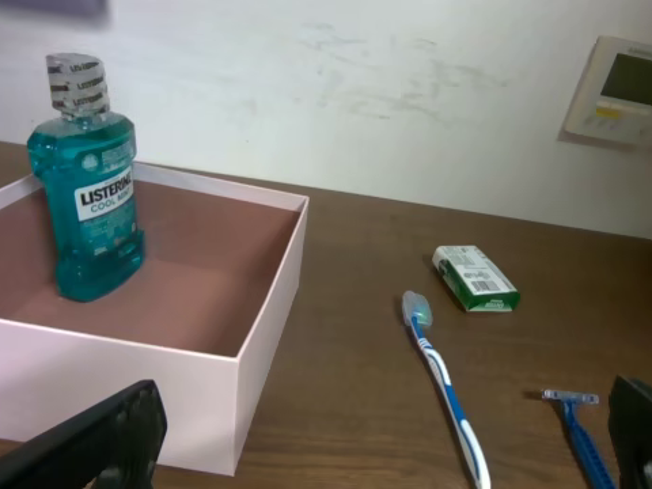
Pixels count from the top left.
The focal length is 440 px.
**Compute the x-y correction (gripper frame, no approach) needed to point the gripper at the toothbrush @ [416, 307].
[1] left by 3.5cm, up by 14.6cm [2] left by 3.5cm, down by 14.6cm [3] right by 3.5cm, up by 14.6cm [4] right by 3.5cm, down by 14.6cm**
[4]

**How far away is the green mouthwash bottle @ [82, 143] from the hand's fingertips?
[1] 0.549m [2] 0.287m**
[2]

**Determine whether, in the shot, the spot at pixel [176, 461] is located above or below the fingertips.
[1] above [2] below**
[2]

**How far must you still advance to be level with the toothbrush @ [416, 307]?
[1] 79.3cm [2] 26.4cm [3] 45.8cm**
[2]

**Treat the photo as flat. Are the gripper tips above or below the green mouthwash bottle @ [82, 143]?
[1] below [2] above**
[1]

